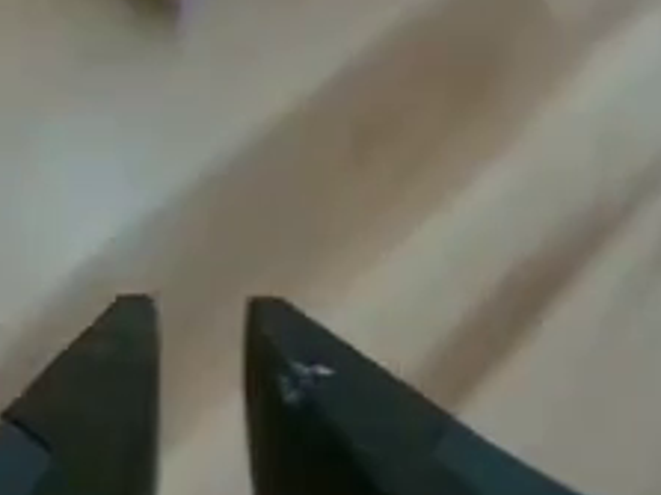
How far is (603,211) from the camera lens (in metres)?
0.295

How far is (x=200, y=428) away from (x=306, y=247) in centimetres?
5.0

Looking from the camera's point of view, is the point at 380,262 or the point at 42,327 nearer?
the point at 42,327

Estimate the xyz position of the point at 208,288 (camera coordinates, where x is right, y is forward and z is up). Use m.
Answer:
(-0.028, 0.216, -0.009)

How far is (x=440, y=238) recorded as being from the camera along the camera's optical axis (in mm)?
258

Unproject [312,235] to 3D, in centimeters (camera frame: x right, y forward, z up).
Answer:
(-0.5, 23.4, 0.3)

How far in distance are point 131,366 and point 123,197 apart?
12.5 centimetres

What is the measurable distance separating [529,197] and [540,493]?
8.38 inches

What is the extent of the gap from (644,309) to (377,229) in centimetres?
9.7

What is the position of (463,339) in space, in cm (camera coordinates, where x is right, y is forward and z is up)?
(3.2, 26.0, -2.3)

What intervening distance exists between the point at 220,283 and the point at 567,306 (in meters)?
0.109

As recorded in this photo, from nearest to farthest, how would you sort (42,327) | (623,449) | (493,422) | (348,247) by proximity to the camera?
(42,327), (348,247), (493,422), (623,449)

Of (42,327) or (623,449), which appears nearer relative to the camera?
(42,327)

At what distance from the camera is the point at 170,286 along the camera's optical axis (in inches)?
8.27

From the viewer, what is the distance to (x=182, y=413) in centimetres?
21.0

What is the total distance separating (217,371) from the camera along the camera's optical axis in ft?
0.707

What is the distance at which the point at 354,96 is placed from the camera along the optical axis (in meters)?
0.244

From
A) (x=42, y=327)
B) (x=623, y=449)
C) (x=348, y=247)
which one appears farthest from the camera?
(x=623, y=449)

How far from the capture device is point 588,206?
0.956 feet

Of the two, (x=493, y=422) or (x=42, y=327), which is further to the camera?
(x=493, y=422)

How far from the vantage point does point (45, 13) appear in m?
0.196

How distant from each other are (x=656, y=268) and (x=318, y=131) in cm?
12.3

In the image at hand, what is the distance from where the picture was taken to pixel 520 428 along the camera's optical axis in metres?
0.269
